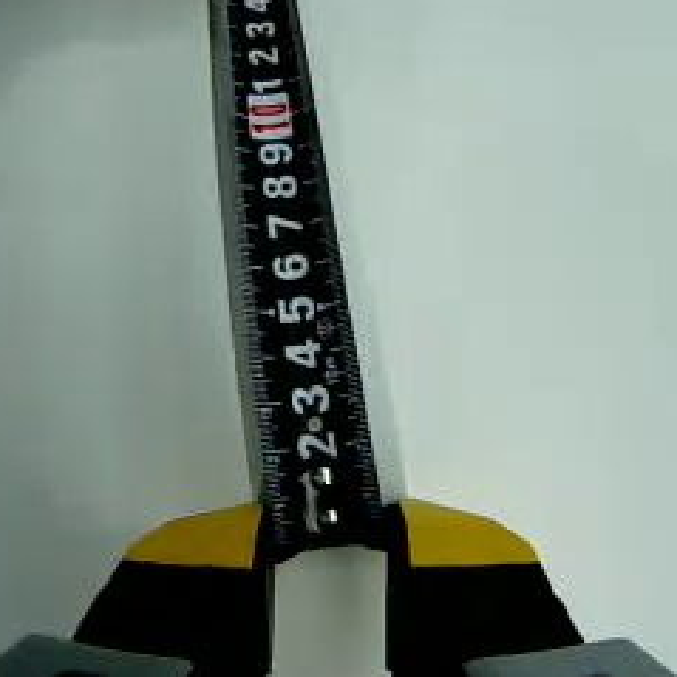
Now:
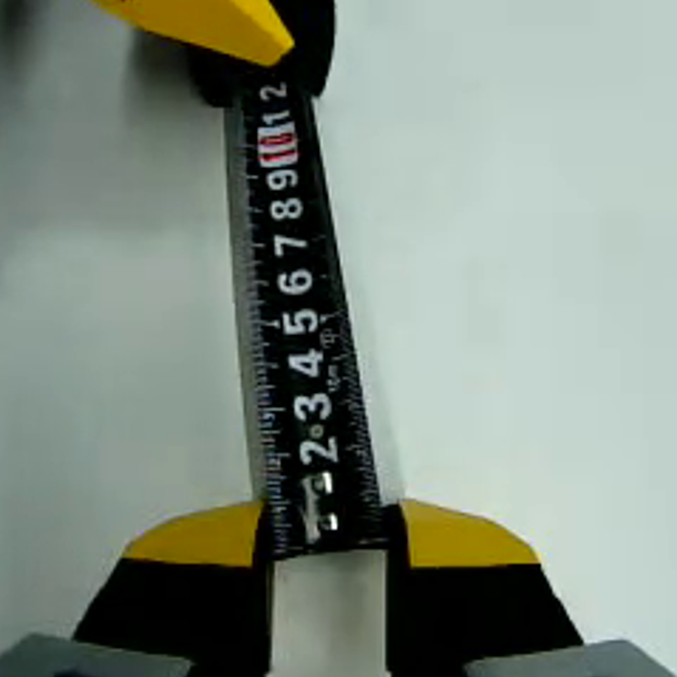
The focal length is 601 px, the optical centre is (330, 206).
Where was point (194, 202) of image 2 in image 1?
[180, 19]
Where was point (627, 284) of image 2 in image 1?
[572, 86]
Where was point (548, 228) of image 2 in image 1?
[496, 36]
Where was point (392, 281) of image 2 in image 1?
[355, 74]
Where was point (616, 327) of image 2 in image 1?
[562, 120]
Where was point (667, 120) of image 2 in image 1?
out of view
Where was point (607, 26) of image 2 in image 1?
out of view
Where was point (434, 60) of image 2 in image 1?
out of view
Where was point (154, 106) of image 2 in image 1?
out of view
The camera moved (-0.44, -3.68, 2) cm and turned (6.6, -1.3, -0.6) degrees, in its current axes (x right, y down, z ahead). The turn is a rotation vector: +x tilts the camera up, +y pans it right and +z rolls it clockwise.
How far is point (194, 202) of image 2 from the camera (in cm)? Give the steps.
Match in image 1: (180, 19)
Lens distortion: too large to triangulate
Depth ≈ 16.3 cm
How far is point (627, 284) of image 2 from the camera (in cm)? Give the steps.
Match in image 1: (572, 86)
Lens distortion: too large to triangulate
Depth ≈ 14.8 cm
